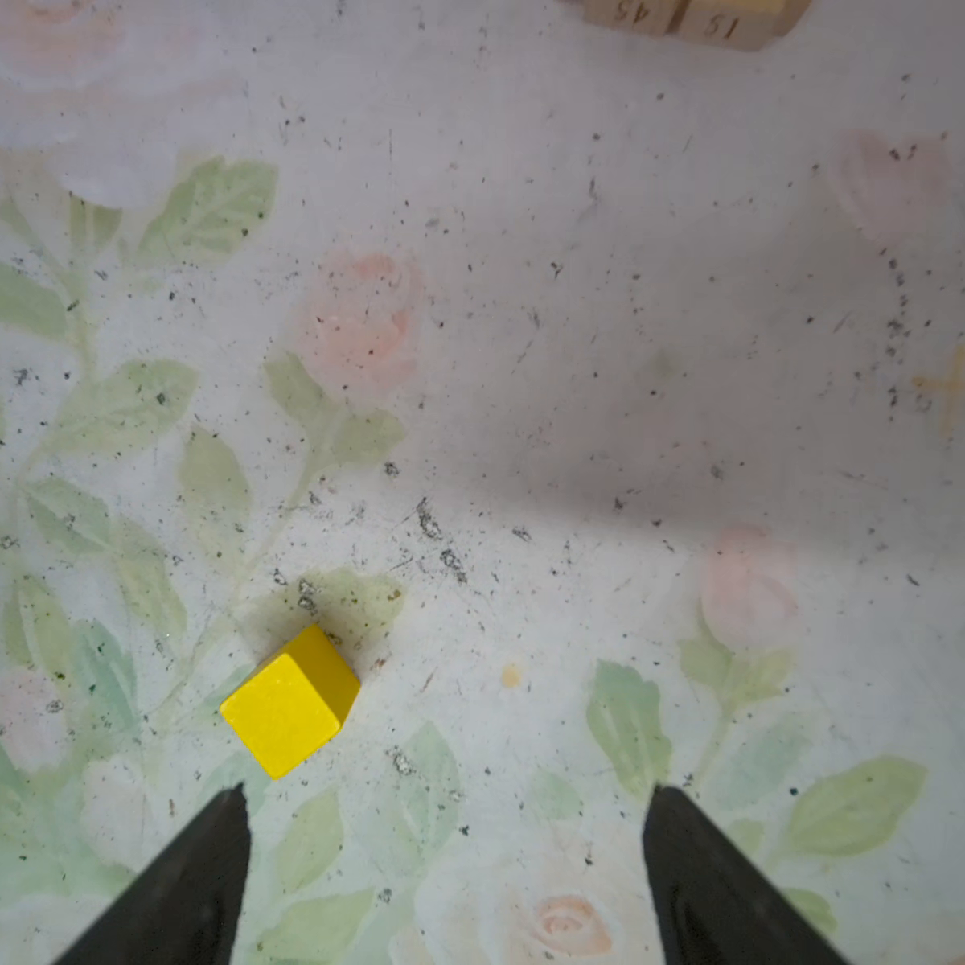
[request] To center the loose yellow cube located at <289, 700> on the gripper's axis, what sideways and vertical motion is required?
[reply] 4.8 centimetres left, 4.0 centimetres down
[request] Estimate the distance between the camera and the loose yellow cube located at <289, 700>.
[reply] 17.1 centimetres
